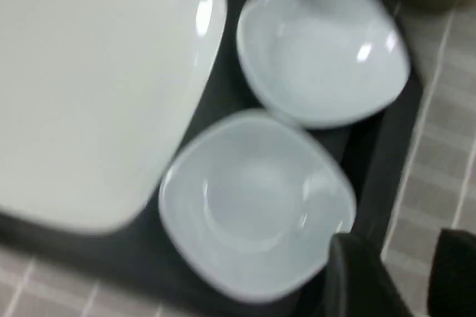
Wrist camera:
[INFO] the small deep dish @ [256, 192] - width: 0.123 metres
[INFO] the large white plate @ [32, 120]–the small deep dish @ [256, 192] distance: 0.171 metres
